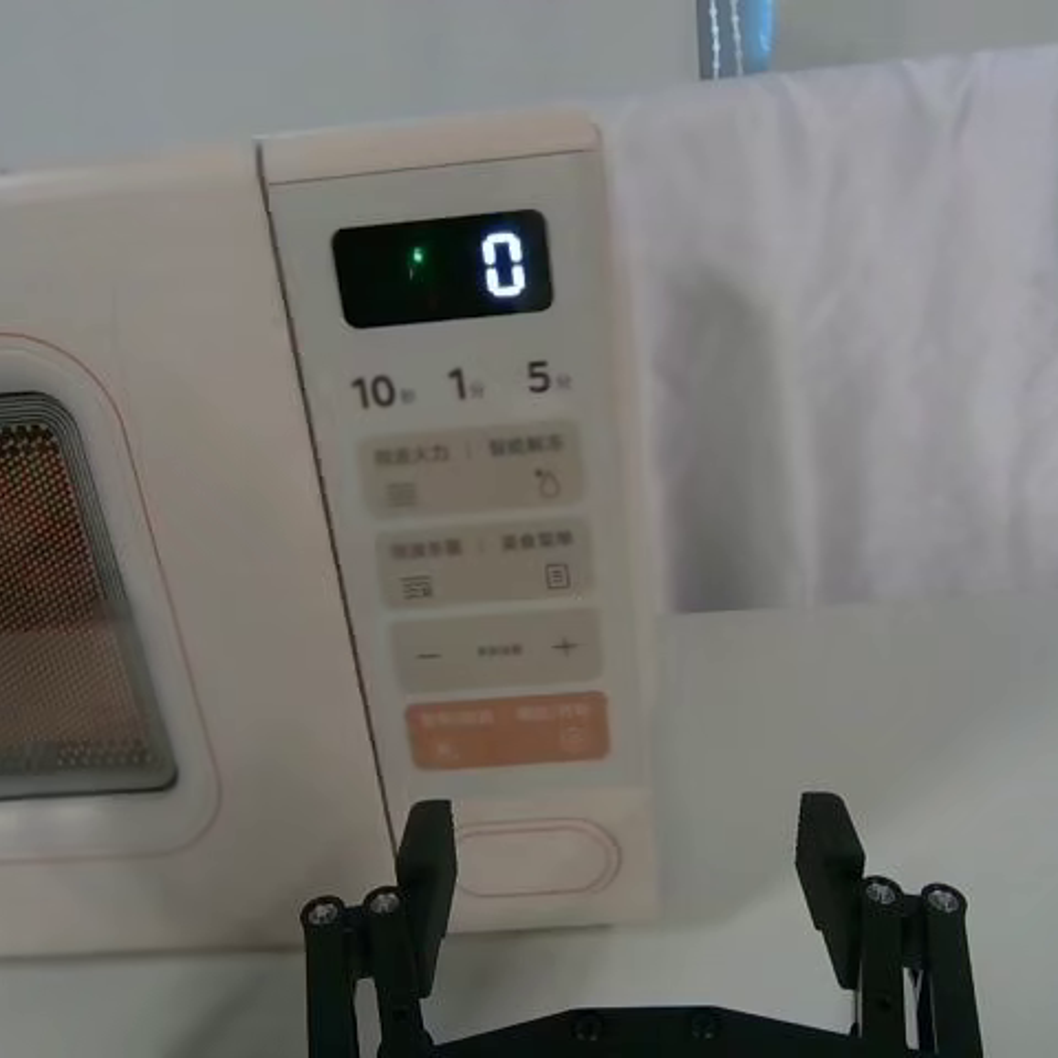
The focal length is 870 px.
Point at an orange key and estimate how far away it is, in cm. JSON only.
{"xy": [510, 730], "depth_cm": 25.2}
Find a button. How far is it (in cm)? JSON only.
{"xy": [536, 856], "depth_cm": 26.8}
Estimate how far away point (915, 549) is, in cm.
59.0
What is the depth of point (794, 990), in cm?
26.6
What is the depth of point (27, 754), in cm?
26.6
